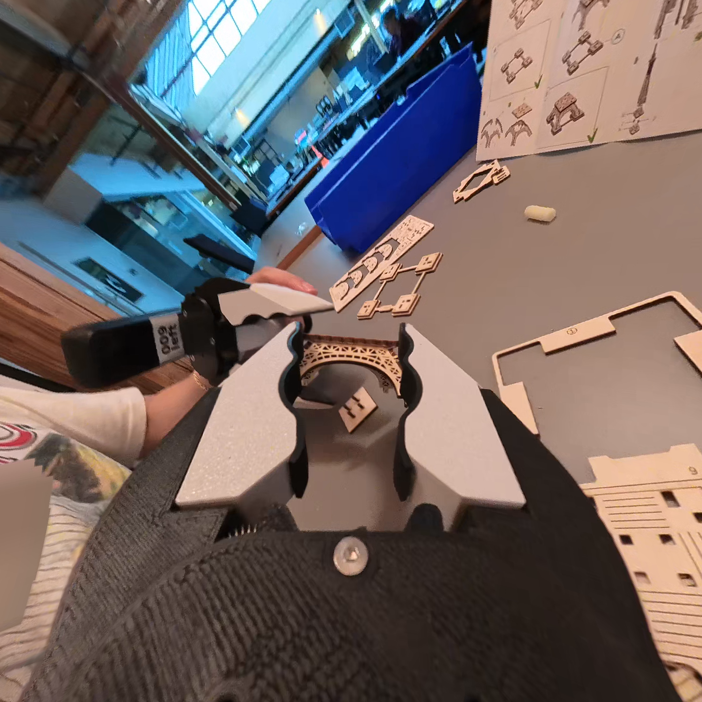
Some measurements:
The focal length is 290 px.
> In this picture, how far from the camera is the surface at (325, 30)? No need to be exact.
484 cm.
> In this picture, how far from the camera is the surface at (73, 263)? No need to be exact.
381 cm.
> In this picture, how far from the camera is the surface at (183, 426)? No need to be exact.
8 cm.
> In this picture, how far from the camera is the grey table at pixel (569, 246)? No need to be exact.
21 cm.
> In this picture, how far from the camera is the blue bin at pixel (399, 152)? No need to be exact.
41 cm.
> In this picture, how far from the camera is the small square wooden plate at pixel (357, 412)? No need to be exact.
25 cm.
